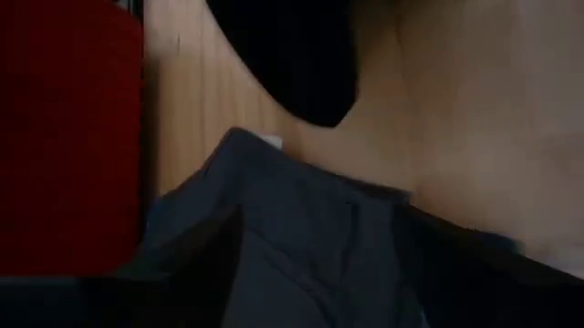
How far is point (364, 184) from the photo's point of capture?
291mm

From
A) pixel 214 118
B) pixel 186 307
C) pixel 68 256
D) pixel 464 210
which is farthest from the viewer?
pixel 214 118

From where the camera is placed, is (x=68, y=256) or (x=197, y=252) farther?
(x=68, y=256)

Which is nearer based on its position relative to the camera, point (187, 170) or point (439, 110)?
point (439, 110)

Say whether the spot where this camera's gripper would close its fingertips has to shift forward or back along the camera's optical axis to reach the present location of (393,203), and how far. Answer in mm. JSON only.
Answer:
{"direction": "forward", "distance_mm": 159}

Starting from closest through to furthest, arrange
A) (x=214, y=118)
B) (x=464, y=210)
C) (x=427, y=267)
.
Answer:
(x=427, y=267) → (x=464, y=210) → (x=214, y=118)

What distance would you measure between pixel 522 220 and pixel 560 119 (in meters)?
0.083

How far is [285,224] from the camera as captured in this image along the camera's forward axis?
0.306m

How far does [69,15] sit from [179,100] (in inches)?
6.05

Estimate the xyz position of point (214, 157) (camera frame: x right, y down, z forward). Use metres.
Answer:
(-0.093, -0.011, 0.347)

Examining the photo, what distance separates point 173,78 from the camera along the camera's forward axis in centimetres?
44.8

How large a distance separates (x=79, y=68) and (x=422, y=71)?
1.240 feet

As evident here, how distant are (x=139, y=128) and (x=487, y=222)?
0.423 metres

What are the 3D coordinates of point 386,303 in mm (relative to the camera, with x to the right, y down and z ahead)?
(78, 116, 248)

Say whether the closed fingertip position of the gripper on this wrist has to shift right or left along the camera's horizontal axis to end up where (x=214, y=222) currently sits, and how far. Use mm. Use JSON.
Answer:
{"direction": "left", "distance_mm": 33}

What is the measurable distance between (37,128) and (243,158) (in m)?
0.209

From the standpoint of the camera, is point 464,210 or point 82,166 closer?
point 464,210

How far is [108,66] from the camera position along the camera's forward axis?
373 millimetres

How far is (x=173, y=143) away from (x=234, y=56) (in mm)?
154

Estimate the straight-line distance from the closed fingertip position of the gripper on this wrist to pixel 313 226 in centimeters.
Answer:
18.8

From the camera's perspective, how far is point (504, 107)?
0.806 feet

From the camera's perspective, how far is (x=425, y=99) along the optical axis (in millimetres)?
276

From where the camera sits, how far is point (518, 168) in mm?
237

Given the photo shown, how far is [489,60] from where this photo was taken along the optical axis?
25.5 centimetres

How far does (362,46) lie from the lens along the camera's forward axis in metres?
0.310

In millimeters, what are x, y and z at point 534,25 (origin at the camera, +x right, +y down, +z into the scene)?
(199, -117, 242)

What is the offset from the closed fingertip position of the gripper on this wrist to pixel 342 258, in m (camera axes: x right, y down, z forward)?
(0.035, 0.066, 0.165)
